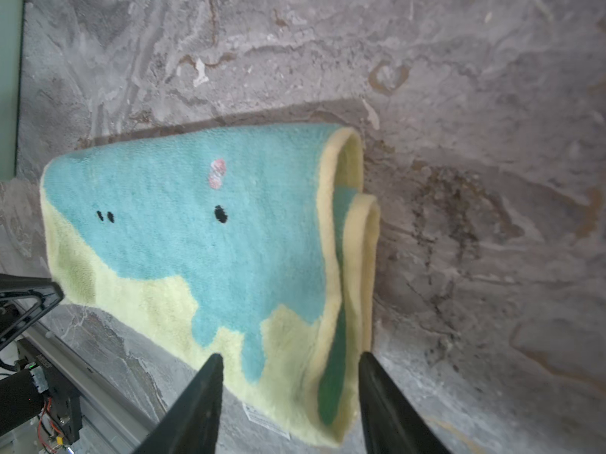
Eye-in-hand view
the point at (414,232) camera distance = 10.2 cm
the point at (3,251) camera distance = 38.8 cm
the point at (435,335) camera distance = 10.4 cm
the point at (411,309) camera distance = 10.7 cm
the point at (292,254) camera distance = 10.3 cm
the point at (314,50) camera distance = 11.0 cm
